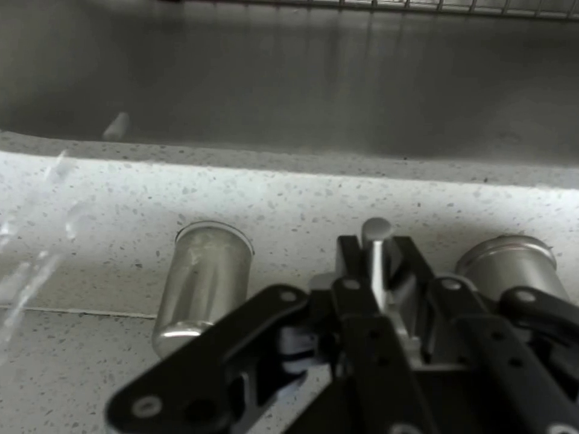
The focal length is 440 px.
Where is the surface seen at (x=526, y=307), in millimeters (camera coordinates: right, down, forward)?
(61, 23, 115)

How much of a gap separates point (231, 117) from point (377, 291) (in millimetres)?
152

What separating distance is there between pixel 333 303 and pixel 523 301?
0.050 meters

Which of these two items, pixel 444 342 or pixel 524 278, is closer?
pixel 444 342

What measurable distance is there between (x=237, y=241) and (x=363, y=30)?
0.218 m

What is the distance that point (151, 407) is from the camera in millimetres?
82

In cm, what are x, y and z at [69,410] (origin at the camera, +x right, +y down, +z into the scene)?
(-12.5, 11.0, 25.1)

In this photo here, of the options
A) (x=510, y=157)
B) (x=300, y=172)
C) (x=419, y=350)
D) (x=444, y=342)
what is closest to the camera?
(x=444, y=342)

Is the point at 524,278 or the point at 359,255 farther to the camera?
the point at 524,278

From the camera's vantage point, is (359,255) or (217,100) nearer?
(359,255)

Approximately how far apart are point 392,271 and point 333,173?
0.077 m

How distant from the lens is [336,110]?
0.898 ft

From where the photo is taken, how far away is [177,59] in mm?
312

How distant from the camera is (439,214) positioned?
23.1 cm

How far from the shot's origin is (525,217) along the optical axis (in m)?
0.229

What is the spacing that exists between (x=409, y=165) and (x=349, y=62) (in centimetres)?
12.7

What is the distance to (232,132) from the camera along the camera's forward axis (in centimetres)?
25.1

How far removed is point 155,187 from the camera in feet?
0.754

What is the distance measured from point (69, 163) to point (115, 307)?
116mm

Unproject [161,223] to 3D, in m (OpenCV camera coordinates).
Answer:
(-0.071, 0.004, 0.246)

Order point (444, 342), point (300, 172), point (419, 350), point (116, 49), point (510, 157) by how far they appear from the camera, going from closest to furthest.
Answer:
point (444, 342) < point (419, 350) < point (300, 172) < point (510, 157) < point (116, 49)

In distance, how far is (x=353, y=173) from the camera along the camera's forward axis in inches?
8.68

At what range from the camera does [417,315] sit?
0.132 metres
